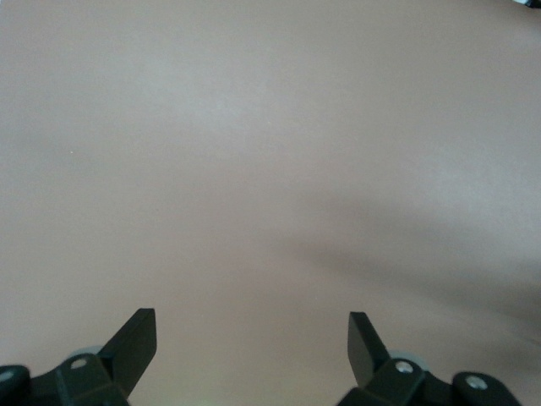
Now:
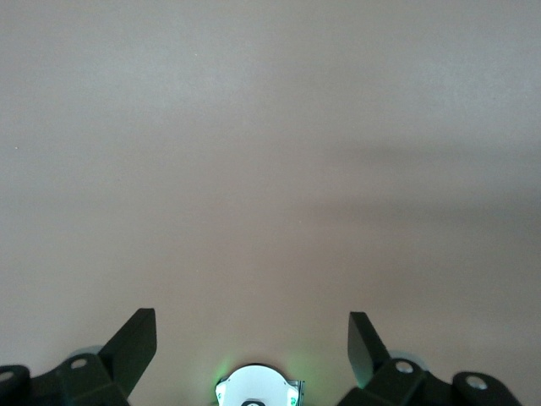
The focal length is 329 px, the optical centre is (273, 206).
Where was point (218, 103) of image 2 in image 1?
[276, 171]
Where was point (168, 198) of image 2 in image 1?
[200, 241]
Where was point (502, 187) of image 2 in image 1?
[513, 321]
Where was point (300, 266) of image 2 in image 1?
[305, 340]
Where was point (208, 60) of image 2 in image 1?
[280, 131]
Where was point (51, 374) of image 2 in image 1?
on the gripper
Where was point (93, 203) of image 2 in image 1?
[127, 224]
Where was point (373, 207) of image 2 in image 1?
[389, 305]
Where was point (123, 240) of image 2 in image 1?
[143, 267]
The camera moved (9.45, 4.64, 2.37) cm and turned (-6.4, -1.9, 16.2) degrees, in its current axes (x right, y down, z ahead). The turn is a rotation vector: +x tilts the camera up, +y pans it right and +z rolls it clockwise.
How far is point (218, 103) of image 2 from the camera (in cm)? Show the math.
In image 1: (276, 171)
Lens distortion: small
Without the rotation = (276, 171) rotated by (6.4, 1.9, -16.2) degrees = (272, 133)
Shift in x = 272 - 218 = 54 px
Pixels from centre = 272 - 273 = -1 px
Depth = (focal length * move right - pixels from centre * move ahead) / shift = (329 * 9.45 - (-1) * 2.37) / 54 = (3109.05 - (-2.37)) / 54 = 3111.42 / 54 = 57.6 cm
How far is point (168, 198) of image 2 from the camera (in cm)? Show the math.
In image 1: (200, 241)
Lens distortion: small
Without the rotation = (200, 241) rotated by (6.4, 1.9, -16.2) degrees = (219, 222)
Shift in x = 219 - 168 = 51 px
Pixels from centre = 219 - 273 = -54 px
Depth = (focal length * move right - pixels from centre * move ahead) / shift = (329 * 9.45 - (-54) * 2.37) / 51 = (3109.05 - (-127.98)) / 51 = 3237.03 / 51 = 63.5 cm
